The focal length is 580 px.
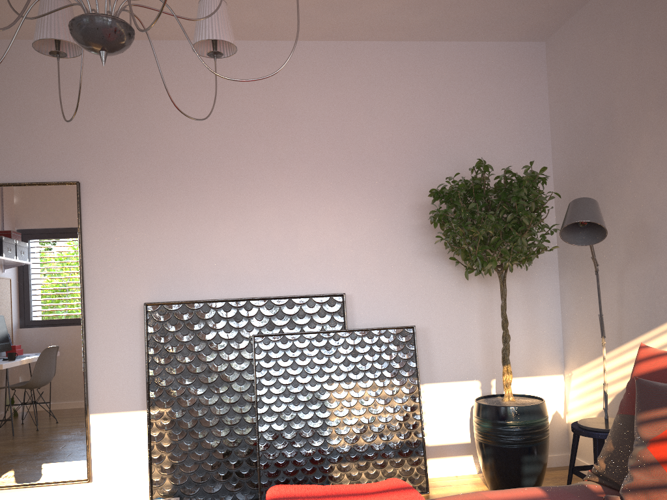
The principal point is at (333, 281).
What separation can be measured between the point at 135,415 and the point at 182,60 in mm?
2268

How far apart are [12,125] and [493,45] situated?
125 inches

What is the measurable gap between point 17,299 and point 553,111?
3672 millimetres

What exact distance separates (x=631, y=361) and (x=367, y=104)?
7.37 ft

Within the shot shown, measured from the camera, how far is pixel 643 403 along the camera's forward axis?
1.91 m

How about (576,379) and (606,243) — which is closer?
(606,243)

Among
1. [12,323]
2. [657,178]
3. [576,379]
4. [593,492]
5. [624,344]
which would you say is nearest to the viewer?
[593,492]

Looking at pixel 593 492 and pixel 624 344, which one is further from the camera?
pixel 624 344

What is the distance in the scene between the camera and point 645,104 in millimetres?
2994

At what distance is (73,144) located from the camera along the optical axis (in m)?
3.60

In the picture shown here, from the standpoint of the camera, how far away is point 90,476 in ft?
11.6

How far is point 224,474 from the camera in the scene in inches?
138

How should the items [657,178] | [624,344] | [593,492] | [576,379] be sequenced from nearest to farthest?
[593,492] < [657,178] < [624,344] < [576,379]

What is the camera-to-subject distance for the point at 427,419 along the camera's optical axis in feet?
12.5

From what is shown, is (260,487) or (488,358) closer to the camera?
(260,487)

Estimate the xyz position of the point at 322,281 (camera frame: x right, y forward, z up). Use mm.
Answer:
(-70, 3759, 1)

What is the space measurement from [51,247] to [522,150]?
314 cm

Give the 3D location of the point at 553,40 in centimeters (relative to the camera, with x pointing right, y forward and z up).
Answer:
(148, 388, 163)

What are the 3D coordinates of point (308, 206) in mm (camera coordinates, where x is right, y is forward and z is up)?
(-164, 3763, 494)

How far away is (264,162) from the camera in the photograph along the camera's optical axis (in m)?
3.74

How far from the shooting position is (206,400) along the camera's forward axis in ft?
11.6

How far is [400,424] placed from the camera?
3552 mm

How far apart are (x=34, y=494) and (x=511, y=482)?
2.85m
